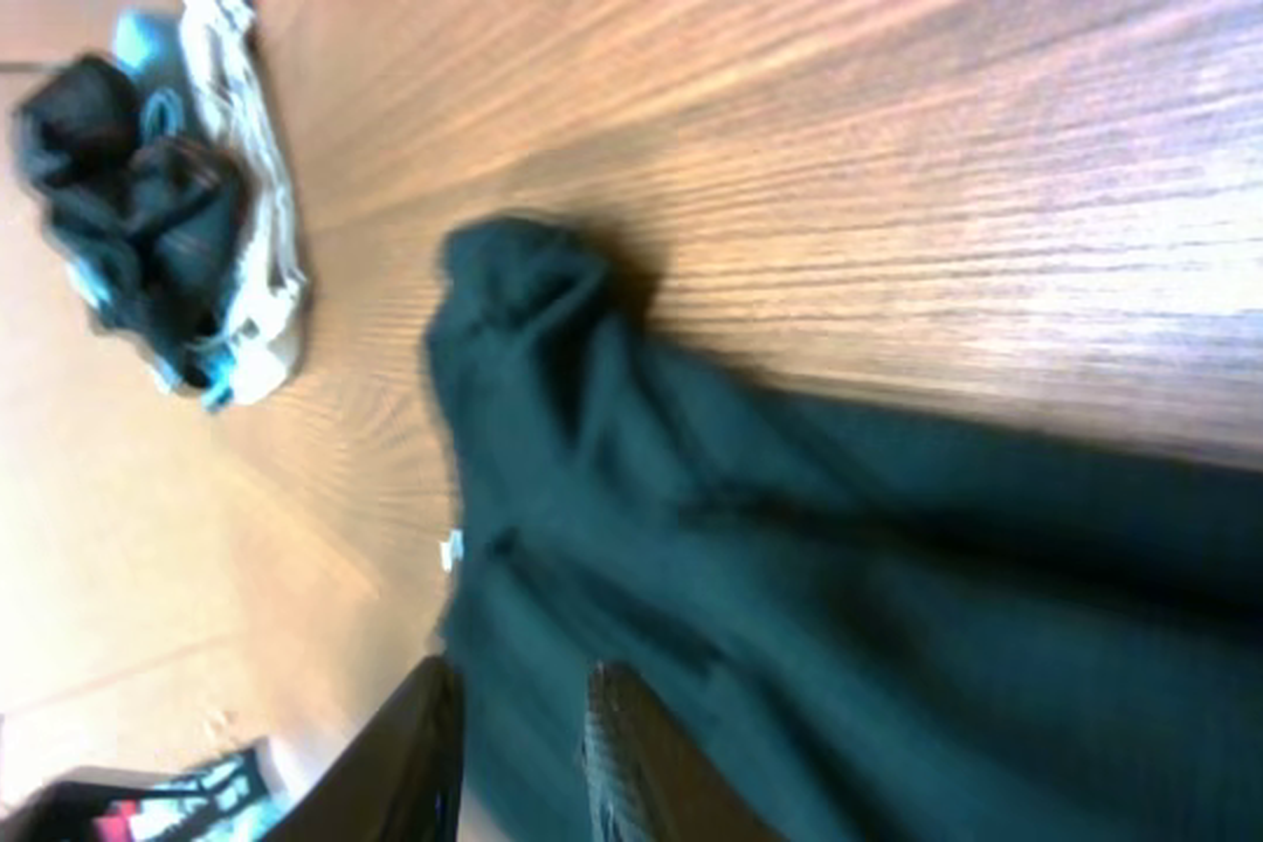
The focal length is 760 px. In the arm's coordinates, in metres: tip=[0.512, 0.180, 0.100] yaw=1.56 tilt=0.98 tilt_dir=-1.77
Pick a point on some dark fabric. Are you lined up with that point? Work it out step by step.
Dark fabric: pixel (932, 606)
Spot straight below the gripper: (960, 513)
Gap right in the image ≈ 0.002 m
Gap up in the image ≈ -0.018 m
Image right, in the arm's axes = (cos(yaw), sin(yaw)) = (cos(1.56), sin(1.56)) = (0.011, 1.000)
Image up, in the arm's axes = (-sin(yaw), cos(yaw)) = (-1.000, 0.011)
Move = gap right × image right + gap up × image up = 0.002 × (0.011, 1.000) + (-0.018) × (-1.000, 0.011) = (0.018, 0.002) m
Goal = tip + move = (0.512, 0.180) + (0.018, 0.002) = (0.530, 0.182) m
Length of the move = √(0.018² + 0.002²) = 0.018 m
Lined up (within 0.02 m)? 0.018 < 0.02, so yes
